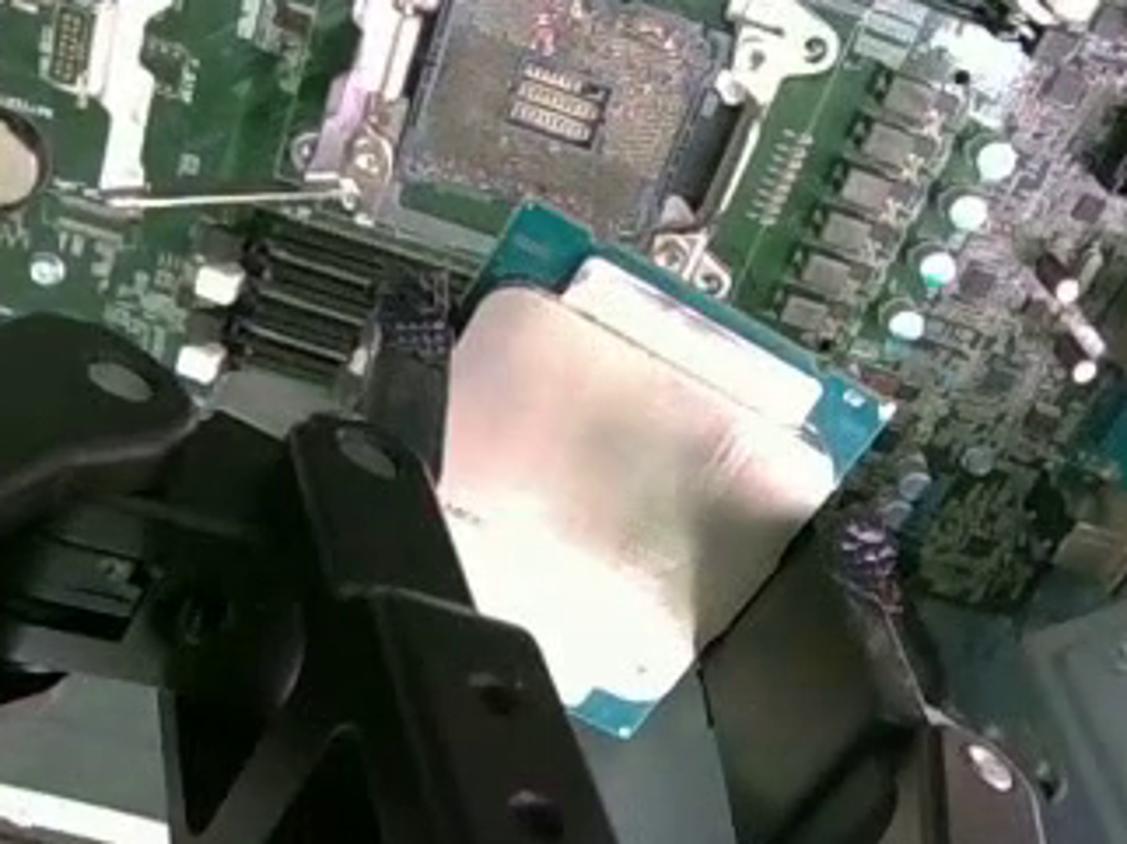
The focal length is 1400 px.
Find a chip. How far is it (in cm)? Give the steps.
Pixel: (558, 99)
Edges: (429, 60), (685, 135)
Size in pixels = √((685 − 429)² + (135 − 60)²) = 267 px
Real size ≈ 5.6 cm
Depth = focal length × real size ÷ size in pixels = 1400 × 5.6 ÷ 267 = 29.4 cm
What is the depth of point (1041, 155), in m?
0.300
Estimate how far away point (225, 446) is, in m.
0.113
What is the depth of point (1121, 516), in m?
0.333
